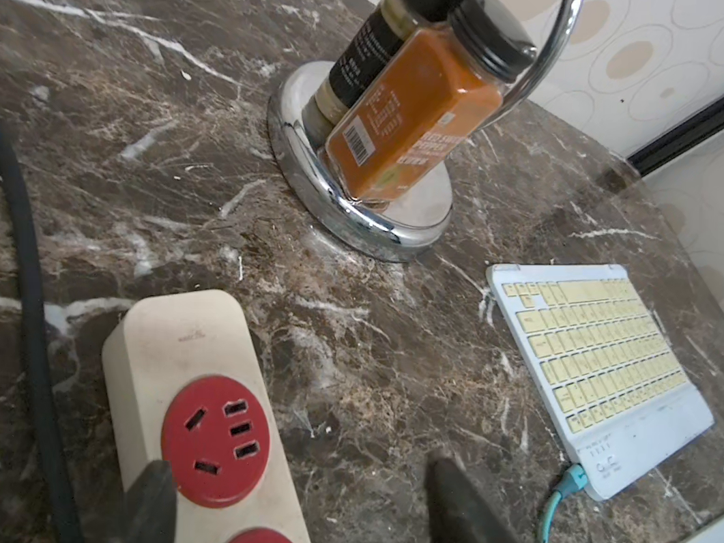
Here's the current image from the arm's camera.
If this photo were printed on thin paper and viewed through the back against a light, would the cream power strip appear to the left or right of the orange spice bottle located at column 432, row 96? Answer: Right
If tape were laid horizontally from the left edge of the picture, which would it reach only using more tape, the cream power strip or the orange spice bottle located at column 432, row 96? Answer: The orange spice bottle
